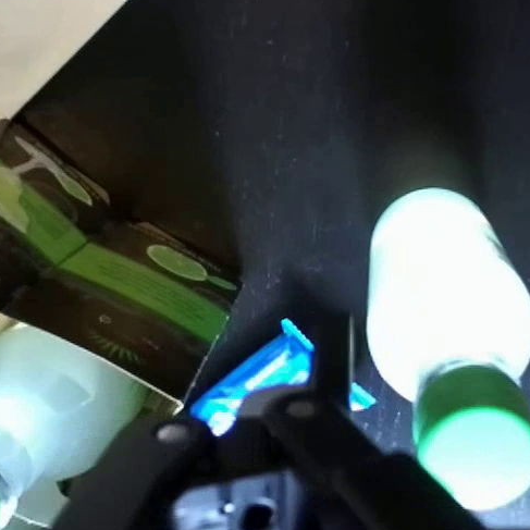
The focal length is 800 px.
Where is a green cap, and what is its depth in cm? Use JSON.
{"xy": [481, 444], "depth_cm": 16.1}
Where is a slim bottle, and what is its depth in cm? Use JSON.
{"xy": [46, 398], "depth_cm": 21.6}
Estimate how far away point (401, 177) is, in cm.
31.4
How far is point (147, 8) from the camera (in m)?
0.297
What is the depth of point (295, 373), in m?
0.325
